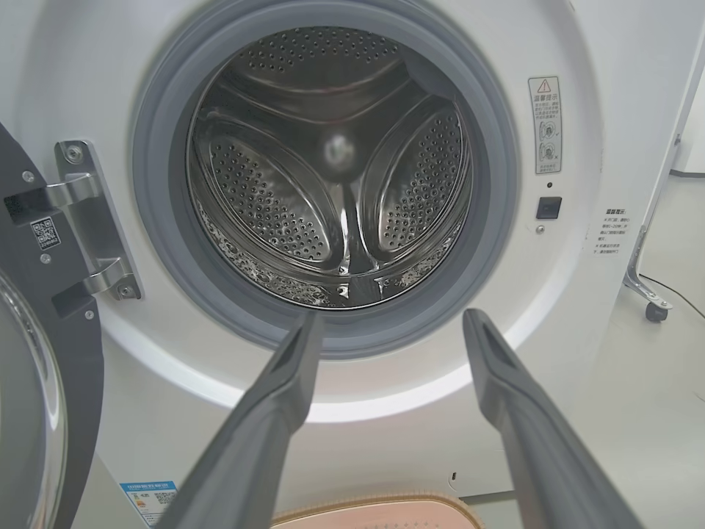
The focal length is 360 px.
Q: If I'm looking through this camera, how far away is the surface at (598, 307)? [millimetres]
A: 353mm
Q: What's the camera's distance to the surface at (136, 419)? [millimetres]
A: 398mm
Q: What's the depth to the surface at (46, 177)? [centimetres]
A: 28.6cm
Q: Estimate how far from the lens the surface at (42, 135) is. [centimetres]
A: 27.5cm
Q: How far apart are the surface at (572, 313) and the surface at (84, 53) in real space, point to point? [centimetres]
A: 46.8cm
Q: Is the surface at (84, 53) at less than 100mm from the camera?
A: no
